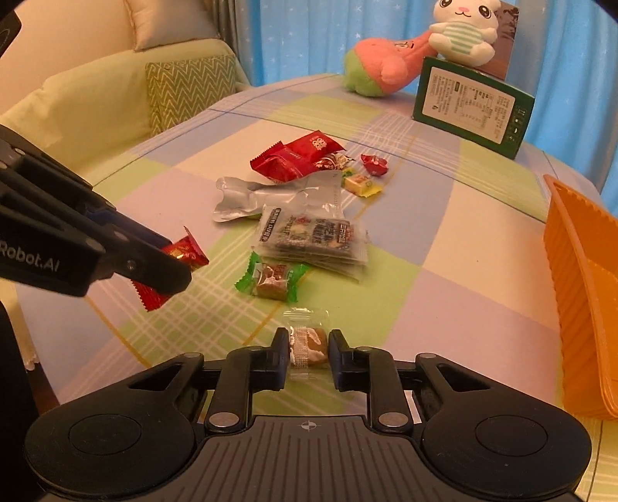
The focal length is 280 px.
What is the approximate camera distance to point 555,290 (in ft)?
0.66

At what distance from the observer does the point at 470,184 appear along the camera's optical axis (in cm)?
30.9

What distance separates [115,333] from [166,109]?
1.12 metres

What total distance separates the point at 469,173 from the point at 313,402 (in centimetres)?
34.0

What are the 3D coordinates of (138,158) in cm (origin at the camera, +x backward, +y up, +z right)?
(-32.4, 14.7, -22.9)

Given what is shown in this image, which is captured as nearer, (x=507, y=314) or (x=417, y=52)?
(x=507, y=314)

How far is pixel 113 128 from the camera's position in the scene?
901 millimetres

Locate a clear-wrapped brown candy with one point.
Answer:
(309, 341)

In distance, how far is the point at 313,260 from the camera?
203 mm

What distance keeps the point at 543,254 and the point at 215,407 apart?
329 millimetres

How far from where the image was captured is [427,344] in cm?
17.2

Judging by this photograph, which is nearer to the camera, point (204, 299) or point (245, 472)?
point (245, 472)

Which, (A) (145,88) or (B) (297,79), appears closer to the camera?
(B) (297,79)

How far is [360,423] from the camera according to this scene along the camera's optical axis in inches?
2.21

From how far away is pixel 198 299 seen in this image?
0.614ft

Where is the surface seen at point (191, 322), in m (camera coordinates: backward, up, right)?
(-0.175, -0.036, -0.076)

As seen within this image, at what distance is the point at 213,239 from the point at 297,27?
117.1 centimetres

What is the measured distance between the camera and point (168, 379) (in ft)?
0.25
